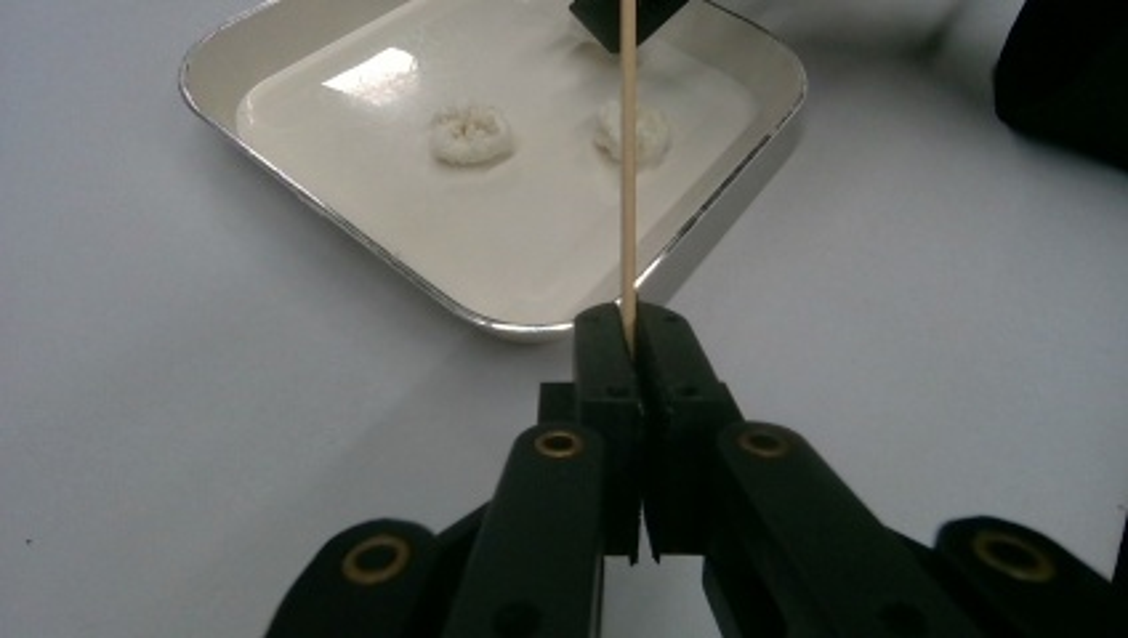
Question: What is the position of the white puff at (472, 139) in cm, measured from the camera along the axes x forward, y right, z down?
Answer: [16.8, -2.7, -5.2]

